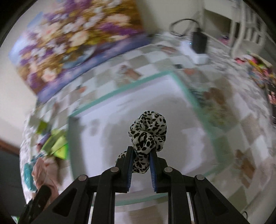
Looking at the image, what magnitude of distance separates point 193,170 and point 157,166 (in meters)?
0.129

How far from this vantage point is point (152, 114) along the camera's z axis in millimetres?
130

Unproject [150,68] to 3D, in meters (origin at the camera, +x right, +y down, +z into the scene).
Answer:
(0.030, -0.156, 0.281)

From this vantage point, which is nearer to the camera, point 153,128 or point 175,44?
point 153,128

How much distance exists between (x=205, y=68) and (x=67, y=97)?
49.6cm

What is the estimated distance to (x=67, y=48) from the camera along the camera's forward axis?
263 mm

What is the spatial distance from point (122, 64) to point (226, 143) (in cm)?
37.1

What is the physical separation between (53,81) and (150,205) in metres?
0.563

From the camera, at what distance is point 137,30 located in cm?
29.5

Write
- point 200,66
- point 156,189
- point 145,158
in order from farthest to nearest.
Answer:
point 200,66 → point 145,158 → point 156,189

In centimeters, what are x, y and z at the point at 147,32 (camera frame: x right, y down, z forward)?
(3.7, -42.9, 37.5)

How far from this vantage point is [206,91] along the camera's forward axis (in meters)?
0.221

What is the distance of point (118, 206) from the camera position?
163mm

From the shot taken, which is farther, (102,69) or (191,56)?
(102,69)

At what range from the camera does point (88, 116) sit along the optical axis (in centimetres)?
26.2

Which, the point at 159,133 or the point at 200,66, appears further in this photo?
the point at 200,66

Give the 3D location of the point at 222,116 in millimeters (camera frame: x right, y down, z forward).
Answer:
(190, -12, 189)

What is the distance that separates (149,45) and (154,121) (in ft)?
1.241

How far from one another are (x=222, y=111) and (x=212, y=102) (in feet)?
0.104

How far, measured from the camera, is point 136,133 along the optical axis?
11.7 centimetres

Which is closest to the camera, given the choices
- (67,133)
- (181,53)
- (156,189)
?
(156,189)

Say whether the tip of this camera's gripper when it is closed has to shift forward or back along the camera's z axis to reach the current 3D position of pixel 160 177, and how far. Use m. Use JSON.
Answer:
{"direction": "back", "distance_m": 0.058}

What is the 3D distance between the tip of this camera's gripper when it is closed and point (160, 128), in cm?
3.8

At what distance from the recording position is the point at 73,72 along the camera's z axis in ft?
1.153

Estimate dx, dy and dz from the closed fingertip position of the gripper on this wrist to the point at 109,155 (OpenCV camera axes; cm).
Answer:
(-6.4, 3.5, 8.1)

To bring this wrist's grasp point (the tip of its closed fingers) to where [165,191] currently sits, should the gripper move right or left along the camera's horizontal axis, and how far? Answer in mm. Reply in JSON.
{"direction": "right", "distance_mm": 18}

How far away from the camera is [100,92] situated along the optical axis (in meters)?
0.290
